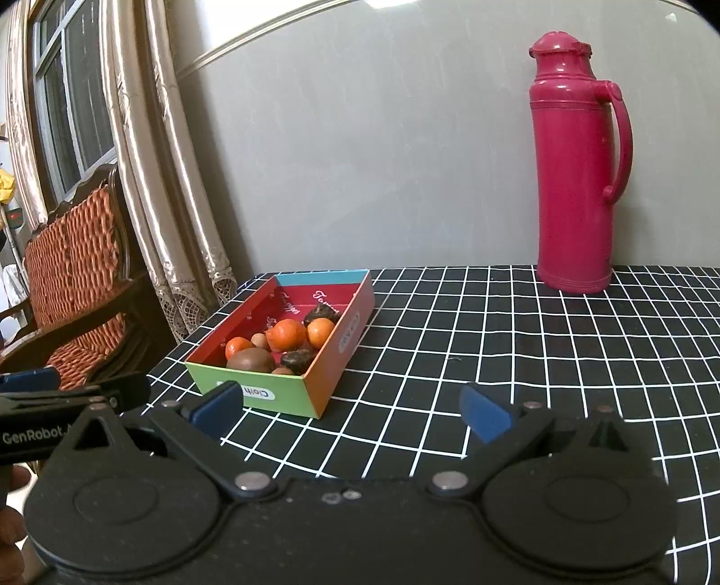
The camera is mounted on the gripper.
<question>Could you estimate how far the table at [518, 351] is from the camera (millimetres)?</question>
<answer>Somewhere near 356 millimetres.</answer>
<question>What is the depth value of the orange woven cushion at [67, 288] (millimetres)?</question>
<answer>I'd say 978 millimetres.</answer>
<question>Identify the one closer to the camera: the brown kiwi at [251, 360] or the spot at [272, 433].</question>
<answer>The spot at [272, 433], I think.</answer>
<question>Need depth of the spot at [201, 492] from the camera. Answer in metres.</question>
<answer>0.050 metres or so.</answer>
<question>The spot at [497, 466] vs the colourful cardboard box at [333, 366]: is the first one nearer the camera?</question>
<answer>Yes.</answer>
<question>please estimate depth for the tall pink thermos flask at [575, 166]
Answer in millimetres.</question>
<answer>That's 347 millimetres.</answer>
